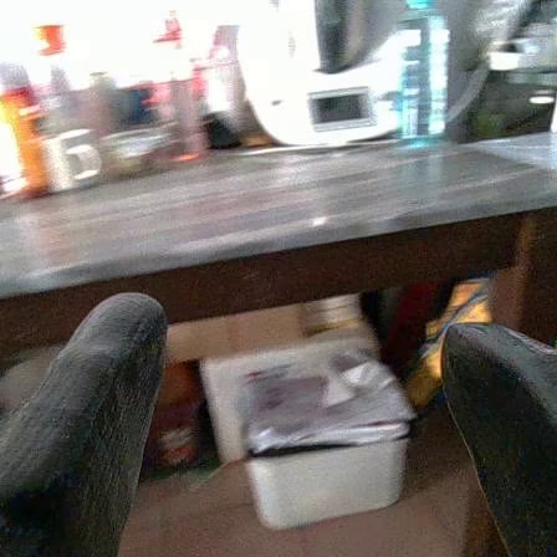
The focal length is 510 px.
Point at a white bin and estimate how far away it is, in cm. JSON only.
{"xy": [306, 487], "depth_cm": 100.4}
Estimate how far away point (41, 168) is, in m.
0.793
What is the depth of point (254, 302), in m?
0.552
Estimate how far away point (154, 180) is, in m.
0.837
